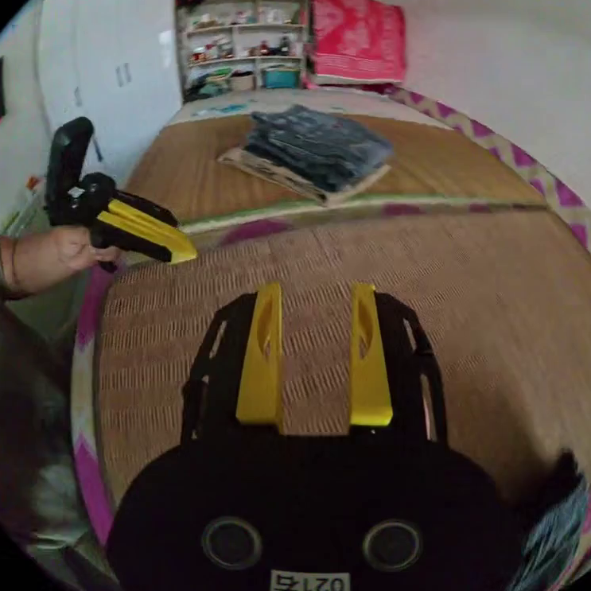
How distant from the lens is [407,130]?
37.70 inches

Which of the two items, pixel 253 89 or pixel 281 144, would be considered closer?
pixel 281 144

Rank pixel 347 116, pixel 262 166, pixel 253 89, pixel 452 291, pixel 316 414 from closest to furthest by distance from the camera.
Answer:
pixel 316 414 < pixel 452 291 < pixel 262 166 < pixel 347 116 < pixel 253 89

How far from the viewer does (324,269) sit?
42.8 cm

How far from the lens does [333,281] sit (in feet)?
1.354

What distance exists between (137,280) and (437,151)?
1.289 meters

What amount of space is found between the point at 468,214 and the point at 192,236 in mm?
792

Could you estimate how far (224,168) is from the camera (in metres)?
0.623

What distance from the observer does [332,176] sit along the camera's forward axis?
1.684 feet

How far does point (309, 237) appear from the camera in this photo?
18.61 inches

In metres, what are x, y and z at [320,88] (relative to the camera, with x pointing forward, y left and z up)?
(1.617, -0.199, 2.007)

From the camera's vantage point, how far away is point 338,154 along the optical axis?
52.9 centimetres

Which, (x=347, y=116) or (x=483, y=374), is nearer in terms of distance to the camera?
(x=483, y=374)

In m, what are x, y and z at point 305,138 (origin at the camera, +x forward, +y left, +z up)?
(0.579, -0.020, 0.473)

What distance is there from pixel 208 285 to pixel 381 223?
0.416 metres

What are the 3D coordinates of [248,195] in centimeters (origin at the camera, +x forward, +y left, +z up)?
(53.5, 12.3, 25.3)

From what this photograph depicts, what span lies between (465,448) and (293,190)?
0.661m

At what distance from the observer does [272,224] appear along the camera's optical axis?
0.488m

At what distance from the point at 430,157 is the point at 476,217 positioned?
1.398 feet

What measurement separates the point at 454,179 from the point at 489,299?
577 millimetres

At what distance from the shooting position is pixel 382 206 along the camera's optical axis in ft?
1.789

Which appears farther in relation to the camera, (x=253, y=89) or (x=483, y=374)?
(x=253, y=89)

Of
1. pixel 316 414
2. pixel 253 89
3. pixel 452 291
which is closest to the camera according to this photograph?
pixel 316 414
